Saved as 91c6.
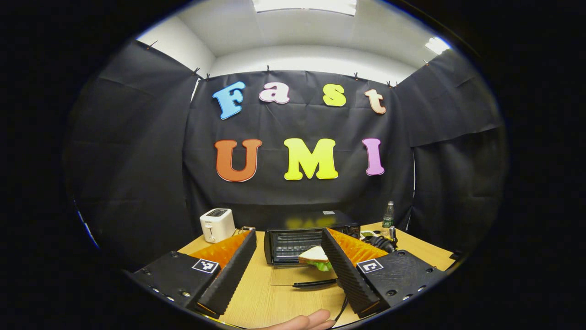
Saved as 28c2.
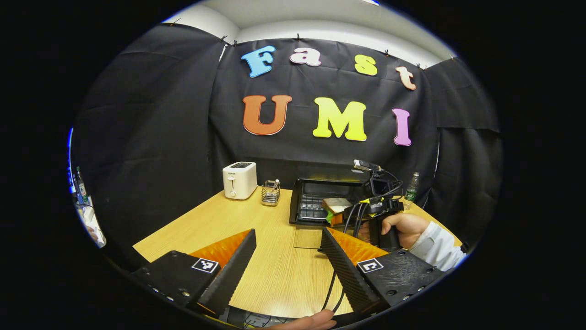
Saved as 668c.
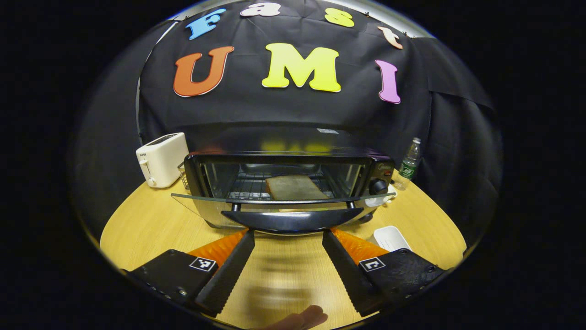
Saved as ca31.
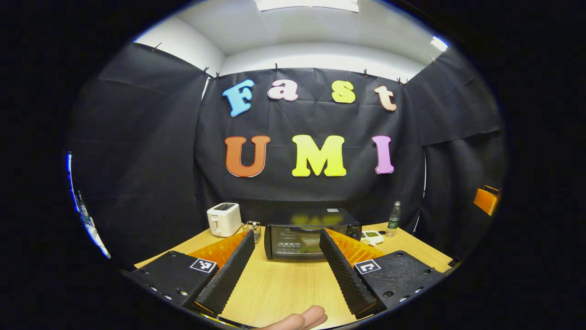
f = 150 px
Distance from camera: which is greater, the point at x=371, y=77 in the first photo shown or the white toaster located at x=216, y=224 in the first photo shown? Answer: the point at x=371, y=77 in the first photo shown
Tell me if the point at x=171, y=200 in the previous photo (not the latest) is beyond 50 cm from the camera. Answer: no
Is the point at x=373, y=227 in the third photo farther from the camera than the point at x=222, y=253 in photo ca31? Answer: yes
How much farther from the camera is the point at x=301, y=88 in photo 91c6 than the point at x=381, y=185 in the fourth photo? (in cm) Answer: 13.3 cm
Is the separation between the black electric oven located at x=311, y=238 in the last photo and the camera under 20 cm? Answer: no
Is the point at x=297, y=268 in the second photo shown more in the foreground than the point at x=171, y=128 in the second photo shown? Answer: yes
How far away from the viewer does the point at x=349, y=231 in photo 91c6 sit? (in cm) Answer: 40.4 cm
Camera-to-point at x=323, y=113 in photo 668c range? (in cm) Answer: 53.1 cm
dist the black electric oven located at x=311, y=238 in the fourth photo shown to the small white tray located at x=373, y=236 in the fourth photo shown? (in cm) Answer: 37.5 cm
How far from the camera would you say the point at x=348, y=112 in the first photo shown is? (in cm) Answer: 94.6 cm
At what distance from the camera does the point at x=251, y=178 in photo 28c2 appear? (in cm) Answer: 65.3 cm
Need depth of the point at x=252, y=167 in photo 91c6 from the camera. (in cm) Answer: 83.6 cm
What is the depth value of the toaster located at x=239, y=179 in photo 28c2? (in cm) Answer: 58.4 cm
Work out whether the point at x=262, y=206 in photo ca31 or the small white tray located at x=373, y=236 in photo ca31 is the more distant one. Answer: the point at x=262, y=206 in photo ca31
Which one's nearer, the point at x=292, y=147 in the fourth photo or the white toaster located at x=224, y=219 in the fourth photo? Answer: the white toaster located at x=224, y=219 in the fourth photo
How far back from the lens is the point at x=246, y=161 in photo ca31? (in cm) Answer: 87.2 cm
